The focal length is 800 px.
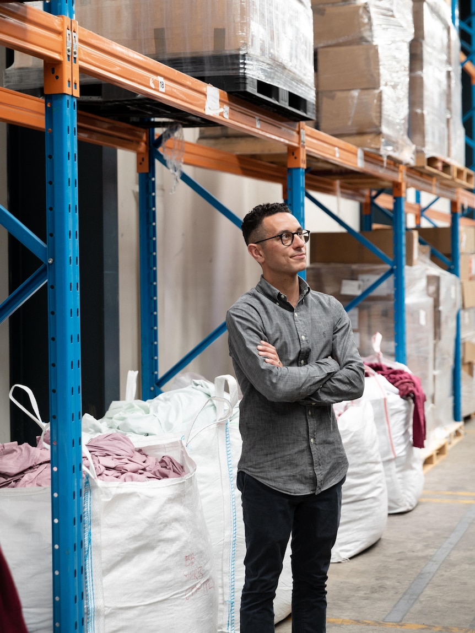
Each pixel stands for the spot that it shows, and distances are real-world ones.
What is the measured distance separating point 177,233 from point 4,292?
67.4 inches

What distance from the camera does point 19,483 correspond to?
9.52 feet

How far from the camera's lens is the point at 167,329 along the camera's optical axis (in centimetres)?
609

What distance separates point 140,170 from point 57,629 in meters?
2.99

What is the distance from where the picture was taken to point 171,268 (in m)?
6.15

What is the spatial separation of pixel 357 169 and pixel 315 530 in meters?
3.30

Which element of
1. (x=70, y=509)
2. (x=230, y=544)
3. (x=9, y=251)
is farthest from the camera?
(x=9, y=251)

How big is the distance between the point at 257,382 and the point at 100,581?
899mm

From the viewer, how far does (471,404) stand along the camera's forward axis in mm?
9555

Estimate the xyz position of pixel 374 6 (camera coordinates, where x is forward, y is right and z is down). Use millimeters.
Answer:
(5566, 957, -2165)

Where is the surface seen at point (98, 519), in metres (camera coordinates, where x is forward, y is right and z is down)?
(2.83, -0.49, 0.72)

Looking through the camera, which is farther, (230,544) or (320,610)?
(230,544)

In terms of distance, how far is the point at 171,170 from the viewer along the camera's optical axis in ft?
14.8

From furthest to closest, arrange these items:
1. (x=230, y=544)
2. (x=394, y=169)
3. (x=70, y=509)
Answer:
1. (x=394, y=169)
2. (x=230, y=544)
3. (x=70, y=509)

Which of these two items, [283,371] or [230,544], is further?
[230,544]

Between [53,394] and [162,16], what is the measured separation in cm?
190

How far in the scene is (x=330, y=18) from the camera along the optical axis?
5.58 m

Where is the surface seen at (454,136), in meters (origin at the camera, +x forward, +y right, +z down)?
(7.57, 2.06, -1.71)

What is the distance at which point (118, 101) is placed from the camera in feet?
12.5

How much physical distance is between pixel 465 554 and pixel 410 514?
940 mm

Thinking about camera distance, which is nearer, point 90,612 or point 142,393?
point 90,612

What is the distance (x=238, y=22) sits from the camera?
3.57m

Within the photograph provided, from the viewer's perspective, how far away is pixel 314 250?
24.1 ft
